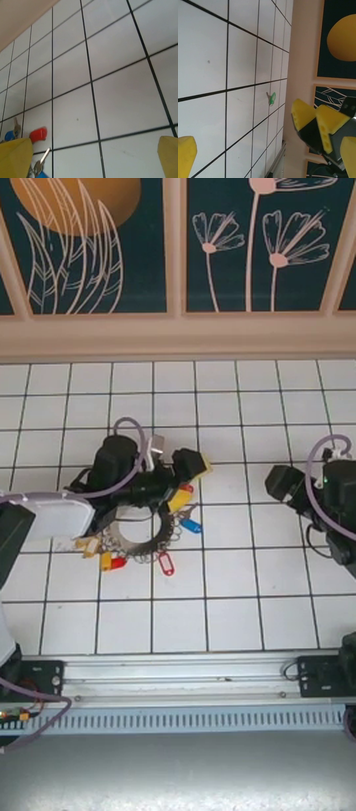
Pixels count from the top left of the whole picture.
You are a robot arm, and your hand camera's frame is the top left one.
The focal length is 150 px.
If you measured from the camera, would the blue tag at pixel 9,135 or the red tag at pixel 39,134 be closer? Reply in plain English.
I'd say the red tag.
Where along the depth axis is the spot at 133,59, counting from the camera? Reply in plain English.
About 22.4 cm.
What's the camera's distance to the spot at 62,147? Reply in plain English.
Looks like 25.0 cm.
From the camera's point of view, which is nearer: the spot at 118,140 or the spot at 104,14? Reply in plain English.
Should be the spot at 118,140.
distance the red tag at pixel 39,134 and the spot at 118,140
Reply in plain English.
Estimated: 16.2 cm.
